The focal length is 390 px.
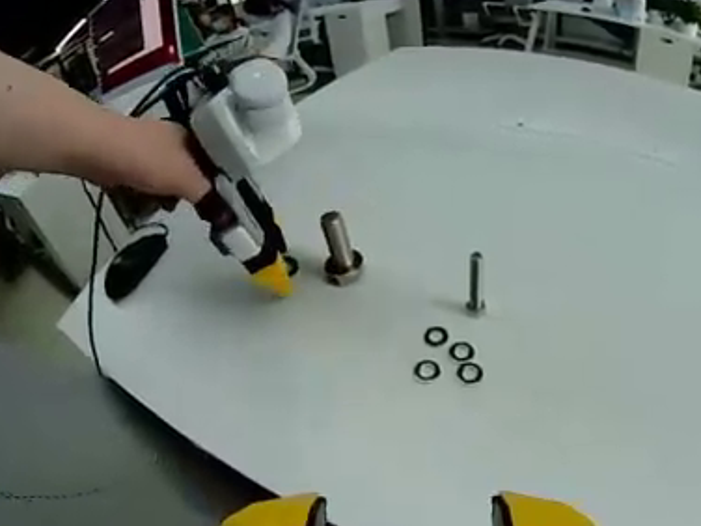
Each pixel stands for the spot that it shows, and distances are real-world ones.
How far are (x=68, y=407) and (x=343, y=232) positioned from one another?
1.188 ft

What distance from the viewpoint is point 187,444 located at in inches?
11.03

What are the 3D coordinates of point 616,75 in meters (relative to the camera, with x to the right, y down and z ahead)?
(0.645, -0.515, 0.755)

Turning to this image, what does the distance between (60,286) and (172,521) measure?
2.79m

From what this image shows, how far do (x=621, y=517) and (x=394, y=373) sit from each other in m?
0.19

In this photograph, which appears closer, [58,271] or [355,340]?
[355,340]

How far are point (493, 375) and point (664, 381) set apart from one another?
140 mm

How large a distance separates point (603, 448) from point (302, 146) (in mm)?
593

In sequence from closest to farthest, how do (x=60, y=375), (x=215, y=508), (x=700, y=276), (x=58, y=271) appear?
(x=215, y=508) → (x=700, y=276) → (x=60, y=375) → (x=58, y=271)

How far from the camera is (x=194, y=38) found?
5.684 feet

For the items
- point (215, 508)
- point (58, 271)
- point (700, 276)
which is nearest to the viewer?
point (215, 508)

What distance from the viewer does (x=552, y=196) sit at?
1.329 feet

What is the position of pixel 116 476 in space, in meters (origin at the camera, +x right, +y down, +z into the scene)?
(-0.215, 0.175, 0.265)

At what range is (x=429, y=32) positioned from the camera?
4.30 meters

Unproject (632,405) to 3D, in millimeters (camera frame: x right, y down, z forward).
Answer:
(200, 95, 213)

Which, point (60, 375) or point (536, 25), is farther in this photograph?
point (536, 25)

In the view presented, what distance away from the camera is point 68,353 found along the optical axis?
1.327 ft

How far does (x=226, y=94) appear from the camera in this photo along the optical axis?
0.26m

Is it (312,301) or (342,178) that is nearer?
(312,301)

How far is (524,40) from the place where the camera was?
3.74 meters

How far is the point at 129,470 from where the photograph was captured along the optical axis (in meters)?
0.27

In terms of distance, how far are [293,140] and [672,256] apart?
0.37 metres

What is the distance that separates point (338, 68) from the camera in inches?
136.72
